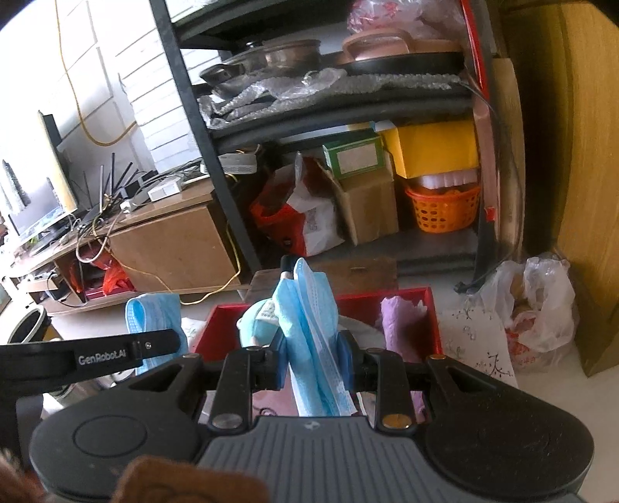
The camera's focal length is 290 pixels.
> Find the distance between pixel (173, 346) and pixel (399, 101). Answer in inches. Return JSON.
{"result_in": 19.1}
> What's the distance to pixel (138, 252) from the camera position? Answer in inches. Return JSON.
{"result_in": 28.0}
> Relative to the camera, is pixel (150, 92) nearer than pixel (399, 101)? Return JSON.
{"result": false}
> Taking pixel (499, 161) as the closer one, how much farther is pixel (461, 161)? Answer in inches. Return JSON.
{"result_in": 3.8}
> How far away does pixel (321, 58) sit from the point where this was shot? Answer in inches. Return JSON.
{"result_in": 18.3}
> Compute the depth of pixel (173, 346) in camera coordinates. Answer in inches. Return JSON.
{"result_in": 7.1}
> Straight-line distance, pixel (150, 92) to pixel (499, 161)? Answer in inches. Return JSON.
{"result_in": 39.1}
> Tell me the distance between pixel (321, 58) and pixel (461, 161). Answer in inches. Return JSON.
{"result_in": 14.1}
